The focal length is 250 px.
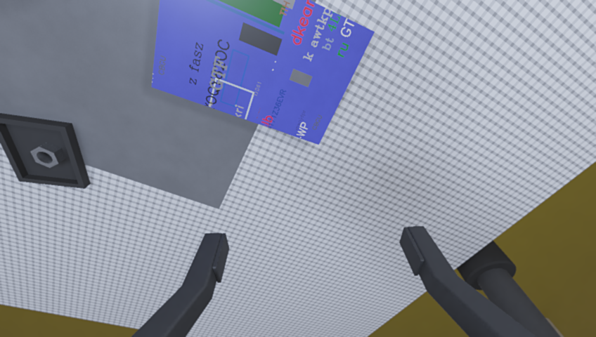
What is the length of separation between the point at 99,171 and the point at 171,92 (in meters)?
0.17

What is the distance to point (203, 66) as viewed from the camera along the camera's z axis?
0.26m

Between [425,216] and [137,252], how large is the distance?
48.5 cm

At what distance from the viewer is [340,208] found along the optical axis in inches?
15.59

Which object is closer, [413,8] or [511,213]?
[413,8]

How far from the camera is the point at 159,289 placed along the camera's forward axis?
0.49 meters

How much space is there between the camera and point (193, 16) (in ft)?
0.77

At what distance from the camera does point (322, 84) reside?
274 millimetres

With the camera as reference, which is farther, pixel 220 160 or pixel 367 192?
pixel 367 192

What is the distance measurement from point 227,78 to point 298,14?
0.10 meters

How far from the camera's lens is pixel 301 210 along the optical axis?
39.5 cm

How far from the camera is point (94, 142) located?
0.32 meters

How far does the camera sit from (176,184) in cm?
35.8

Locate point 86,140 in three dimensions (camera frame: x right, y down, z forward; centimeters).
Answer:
(-26.5, -3.5, 31.6)

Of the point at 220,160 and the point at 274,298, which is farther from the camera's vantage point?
the point at 274,298

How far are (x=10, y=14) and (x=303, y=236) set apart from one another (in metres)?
0.43

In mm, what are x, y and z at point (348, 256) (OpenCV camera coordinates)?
(92, 160, 459)
